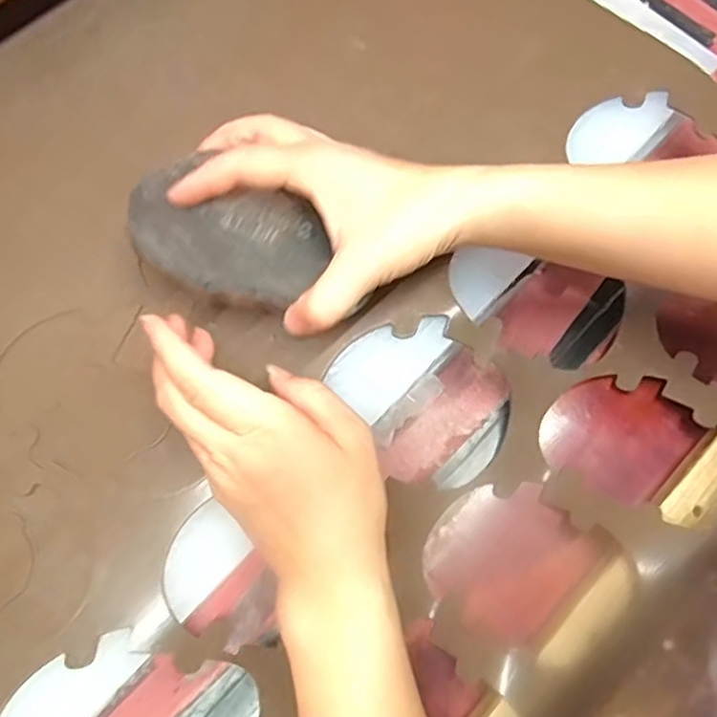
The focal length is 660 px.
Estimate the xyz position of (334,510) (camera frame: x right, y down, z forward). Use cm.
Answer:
(-1.0, 6.6, 28.5)

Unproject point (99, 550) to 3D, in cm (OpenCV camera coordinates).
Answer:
(-12.6, 9.3, 32.2)

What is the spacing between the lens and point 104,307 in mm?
361

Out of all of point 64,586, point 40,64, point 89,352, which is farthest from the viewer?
point 40,64

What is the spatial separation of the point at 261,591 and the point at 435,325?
0.168 m

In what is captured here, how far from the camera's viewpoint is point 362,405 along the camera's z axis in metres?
0.355

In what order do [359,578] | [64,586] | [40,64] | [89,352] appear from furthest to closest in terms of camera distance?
[40,64] → [89,352] → [64,586] → [359,578]

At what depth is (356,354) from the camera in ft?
1.169

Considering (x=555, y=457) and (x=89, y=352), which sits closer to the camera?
(x=89, y=352)

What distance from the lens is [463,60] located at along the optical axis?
42.5 cm

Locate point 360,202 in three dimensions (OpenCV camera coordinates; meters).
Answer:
(0.001, -0.072, 0.304)

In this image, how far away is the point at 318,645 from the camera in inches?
10.99

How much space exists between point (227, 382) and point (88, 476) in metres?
0.104

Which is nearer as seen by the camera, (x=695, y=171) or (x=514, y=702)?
(x=695, y=171)

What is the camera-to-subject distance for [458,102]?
16.18 inches

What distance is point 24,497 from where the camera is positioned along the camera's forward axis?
0.327 metres

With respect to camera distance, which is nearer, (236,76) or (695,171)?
(695,171)

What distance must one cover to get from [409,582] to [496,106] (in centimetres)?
29.4

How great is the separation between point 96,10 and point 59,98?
0.067 m

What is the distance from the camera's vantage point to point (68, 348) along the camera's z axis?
1.159ft

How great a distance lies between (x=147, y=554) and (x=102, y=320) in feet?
0.413

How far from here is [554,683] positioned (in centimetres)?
34.3

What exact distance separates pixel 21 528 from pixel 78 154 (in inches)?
8.52
